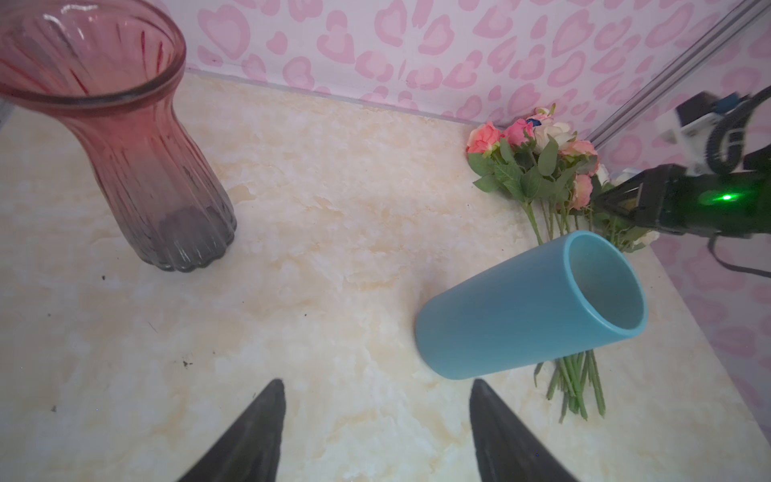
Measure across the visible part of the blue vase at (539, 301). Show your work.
Actual size ≈ 21.8 cm
Edge pixels: (416, 337), (635, 275)
Size in pixels = √((635 − 416)² + (337 − 275)²) = 228 px
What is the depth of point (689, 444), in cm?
40.4
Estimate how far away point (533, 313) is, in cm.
19.7
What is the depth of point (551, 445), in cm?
34.2
